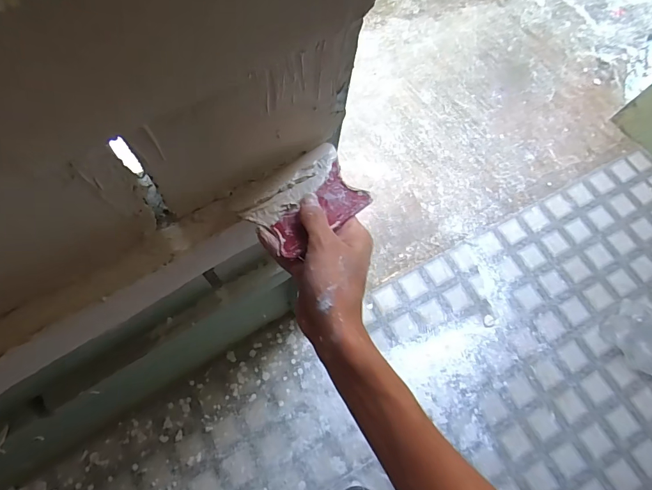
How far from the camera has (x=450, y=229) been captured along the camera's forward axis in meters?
1.38

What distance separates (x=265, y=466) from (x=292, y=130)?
1.01 metres

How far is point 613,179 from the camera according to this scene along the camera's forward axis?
1460 millimetres

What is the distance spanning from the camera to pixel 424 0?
168.2 centimetres

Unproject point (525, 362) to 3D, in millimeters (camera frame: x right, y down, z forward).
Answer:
(595, 351, 1260)

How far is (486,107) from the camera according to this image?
5.023ft

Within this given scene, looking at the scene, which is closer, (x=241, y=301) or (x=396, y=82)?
(x=241, y=301)

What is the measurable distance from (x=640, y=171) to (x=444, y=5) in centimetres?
98.3

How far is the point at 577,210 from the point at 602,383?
55.5 centimetres

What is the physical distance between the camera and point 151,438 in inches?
42.25

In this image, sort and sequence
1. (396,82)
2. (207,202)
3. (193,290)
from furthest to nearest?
(396,82) > (193,290) > (207,202)

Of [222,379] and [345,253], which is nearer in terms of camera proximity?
[345,253]

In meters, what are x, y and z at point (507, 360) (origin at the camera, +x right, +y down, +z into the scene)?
(0.543, 0.346, 1.258)

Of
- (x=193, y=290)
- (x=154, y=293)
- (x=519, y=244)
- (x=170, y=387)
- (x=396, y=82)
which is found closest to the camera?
(x=154, y=293)

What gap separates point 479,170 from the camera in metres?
1.45

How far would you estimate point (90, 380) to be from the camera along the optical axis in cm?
61.3

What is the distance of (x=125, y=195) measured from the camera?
1.057 ft

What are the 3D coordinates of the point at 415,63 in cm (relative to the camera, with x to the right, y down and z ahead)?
(35.5, -73.1, 159.1)

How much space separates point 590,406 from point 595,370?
114 millimetres

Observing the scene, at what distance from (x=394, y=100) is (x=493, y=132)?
38.4cm

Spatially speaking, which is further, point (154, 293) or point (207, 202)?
point (154, 293)

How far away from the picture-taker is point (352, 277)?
314 mm

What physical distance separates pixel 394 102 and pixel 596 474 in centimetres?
131.6
